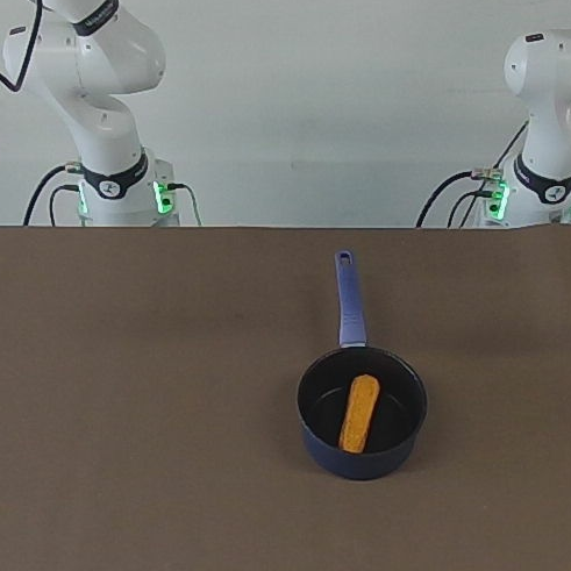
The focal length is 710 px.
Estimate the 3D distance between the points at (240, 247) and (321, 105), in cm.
72.5
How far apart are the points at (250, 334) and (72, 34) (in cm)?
53.3
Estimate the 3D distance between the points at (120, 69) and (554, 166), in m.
0.753
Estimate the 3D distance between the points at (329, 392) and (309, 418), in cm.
4.9
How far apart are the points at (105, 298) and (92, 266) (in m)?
0.076
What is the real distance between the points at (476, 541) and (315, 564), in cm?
20.7
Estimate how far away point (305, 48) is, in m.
1.661
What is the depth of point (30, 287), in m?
1.151
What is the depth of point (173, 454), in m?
0.983
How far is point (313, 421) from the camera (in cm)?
100.8
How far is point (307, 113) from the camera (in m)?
1.808
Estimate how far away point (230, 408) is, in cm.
102.1
